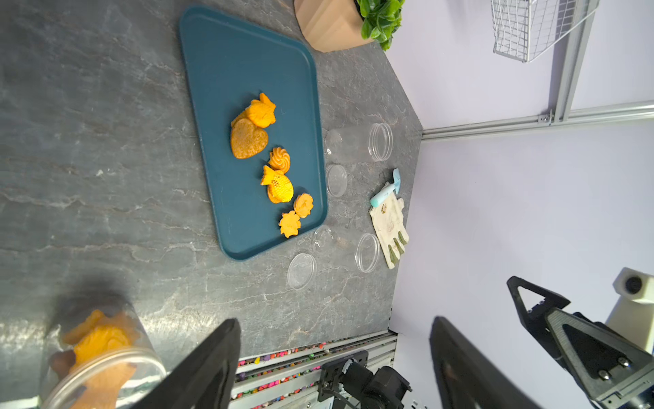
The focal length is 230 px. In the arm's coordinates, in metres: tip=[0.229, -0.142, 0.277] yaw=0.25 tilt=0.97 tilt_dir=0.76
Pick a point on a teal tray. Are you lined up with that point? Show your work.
Teal tray: at (242, 60)
Going straight down, the gripper lands at: (147, 242)
Offset right in the image ≈ 0.111 m
Offset up in the image ≈ 0.221 m
Image right, in the arm's axes = (cos(yaw), sin(yaw)) = (cos(0.25), sin(0.25)) = (0.969, 0.247)
Image up, in the arm's axes = (-sin(yaw), cos(yaw)) = (-0.247, 0.969)
Move = offset right × image right + offset up × image up = 0.111 × (0.969, 0.247) + 0.221 × (-0.247, 0.969) = (0.053, 0.242) m
New position = tip + move = (0.229, -0.142) + (0.053, 0.242) = (0.282, 0.100) m
Distance to move = √(0.053² + 0.242²) = 0.248 m
Lined up (within 0.02 m)? 0.248 ≥ 0.02, so no
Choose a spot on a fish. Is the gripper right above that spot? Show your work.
Fish: at (280, 186)
Going straight down, the gripper lands at: (147, 242)
Offset right in the image ≈ 0.158 m
Offset up in the image ≈ 0.058 m
Image right, in the arm's axes = (cos(yaw), sin(yaw)) = (cos(0.25), sin(0.25)) = (0.969, 0.247)
Image up, in the arm's axes = (-sin(yaw), cos(yaw)) = (-0.247, 0.969)
Move = offset right × image right + offset up × image up = 0.158 × (0.969, 0.247) + 0.058 × (-0.247, 0.969) = (0.139, 0.095) m
New position = tip + move = (0.229, -0.142) + (0.139, 0.095) = (0.368, -0.047) m
Distance to move = √(0.139² + 0.095²) = 0.168 m
Lined up (within 0.02 m)? 0.168 ≥ 0.02, so no
